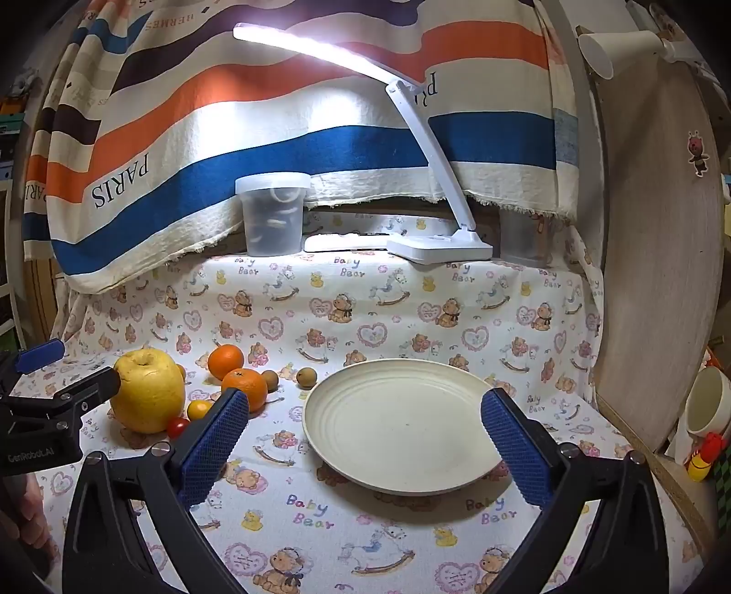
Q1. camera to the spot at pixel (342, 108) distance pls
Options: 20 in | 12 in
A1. 12 in

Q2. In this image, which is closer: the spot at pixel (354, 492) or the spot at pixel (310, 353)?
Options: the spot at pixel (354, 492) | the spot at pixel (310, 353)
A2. the spot at pixel (354, 492)

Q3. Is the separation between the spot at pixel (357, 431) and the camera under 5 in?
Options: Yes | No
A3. No

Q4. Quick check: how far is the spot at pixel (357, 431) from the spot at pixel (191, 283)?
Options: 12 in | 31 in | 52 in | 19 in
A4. 12 in

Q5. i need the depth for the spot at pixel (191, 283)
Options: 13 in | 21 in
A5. 13 in

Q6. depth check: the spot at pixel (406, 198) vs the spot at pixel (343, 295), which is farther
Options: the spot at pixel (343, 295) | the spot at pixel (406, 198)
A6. the spot at pixel (406, 198)

